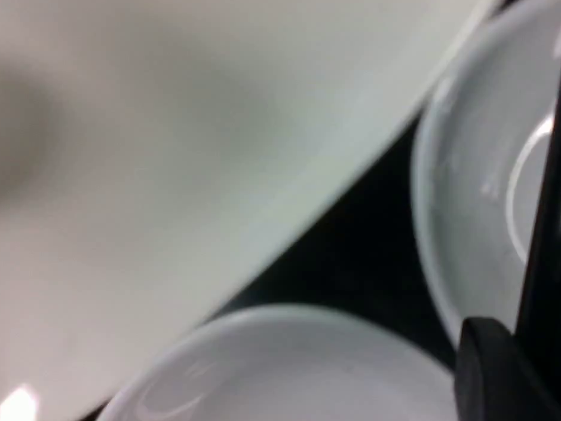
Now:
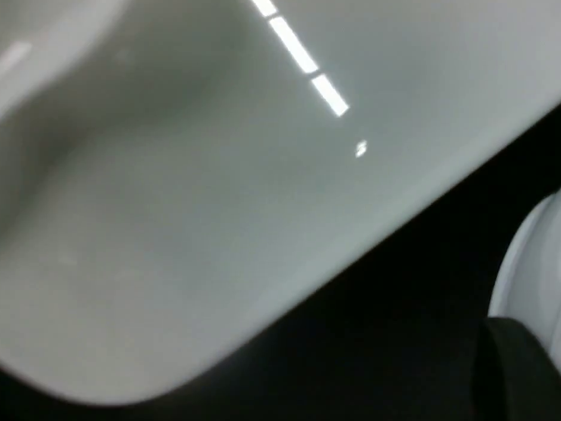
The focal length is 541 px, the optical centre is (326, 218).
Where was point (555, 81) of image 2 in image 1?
[379, 109]
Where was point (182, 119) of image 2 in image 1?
[21, 212]
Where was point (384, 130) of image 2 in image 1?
[215, 188]
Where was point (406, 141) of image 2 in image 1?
[238, 198]
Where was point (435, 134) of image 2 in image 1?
[265, 188]
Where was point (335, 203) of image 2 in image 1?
[184, 269]
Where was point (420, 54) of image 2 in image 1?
[230, 102]
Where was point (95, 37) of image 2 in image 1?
out of view
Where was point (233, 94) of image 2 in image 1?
[58, 181]
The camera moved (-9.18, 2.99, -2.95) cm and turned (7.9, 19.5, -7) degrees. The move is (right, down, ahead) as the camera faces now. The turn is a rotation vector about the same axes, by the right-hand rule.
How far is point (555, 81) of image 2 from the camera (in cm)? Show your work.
In image 1: (379, 109)
Lens distortion: small
Corrected for the turn = (379, 109) rotated by (-7.9, -19.5, 7) degrees = (202, 180)
Disparity in x = 202 − 555 = -353 px
Pixels from centre = 202 − 326 = -124 px
Depth = (focal length × move right − pixels from centre × move ahead) / disparity = (541 × (-9.18) − (-124) × (-2.95)) / (-353) = (-4966.38 − 365.8) / (-353) = -5332.18 / (-353) = 15.1 cm
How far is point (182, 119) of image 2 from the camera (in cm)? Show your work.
In image 1: (21, 212)
Lens distortion: small
Corrected for the turn = (21, 212) rotated by (-7.9, -19.5, 7) degrees = (-297, 234)
Disparity in x = -297 − 182 = -479 px
Pixels from centre = -297 − 326 = -623 px
Depth = (focal length × move right − pixels from centre × move ahead) / disparity = (541 × (-9.18) − (-623) × (-2.95)) / (-479) = (-4966.38 − 1837.85) / (-479) = -6804.23 / (-479) = 14.2 cm
